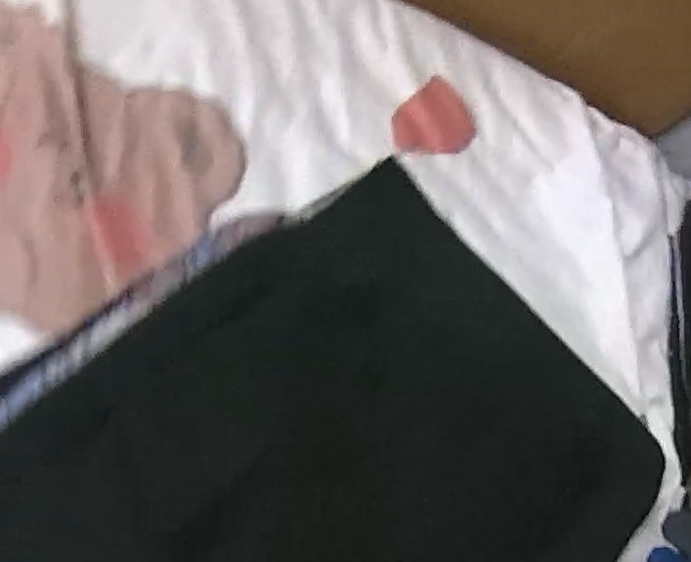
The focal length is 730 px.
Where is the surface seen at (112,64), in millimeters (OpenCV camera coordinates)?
(-126, -125, 376)

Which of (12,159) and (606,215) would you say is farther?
(606,215)

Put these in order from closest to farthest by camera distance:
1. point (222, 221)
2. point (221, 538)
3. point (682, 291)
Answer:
point (221, 538), point (222, 221), point (682, 291)

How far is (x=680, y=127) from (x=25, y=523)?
0.548 meters

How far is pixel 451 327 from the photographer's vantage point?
1.230 ft

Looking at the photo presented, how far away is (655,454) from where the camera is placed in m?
0.402

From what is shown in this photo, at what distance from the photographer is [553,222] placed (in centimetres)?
45.4

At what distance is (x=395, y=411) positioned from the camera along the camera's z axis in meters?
0.338

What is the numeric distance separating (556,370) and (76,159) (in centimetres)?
27.9

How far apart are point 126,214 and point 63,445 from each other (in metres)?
0.119

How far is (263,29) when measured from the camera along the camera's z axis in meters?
0.430

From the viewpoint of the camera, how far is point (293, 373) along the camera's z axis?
12.72 inches

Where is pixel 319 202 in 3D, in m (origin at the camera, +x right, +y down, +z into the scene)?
(-0.014, -0.042, 0.386)

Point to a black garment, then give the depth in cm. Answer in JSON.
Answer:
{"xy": [284, 447], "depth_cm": 30.7}

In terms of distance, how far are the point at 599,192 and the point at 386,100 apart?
154 mm

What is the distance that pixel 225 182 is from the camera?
14.70 inches

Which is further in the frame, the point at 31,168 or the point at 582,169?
the point at 582,169

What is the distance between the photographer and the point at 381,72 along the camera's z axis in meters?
0.454
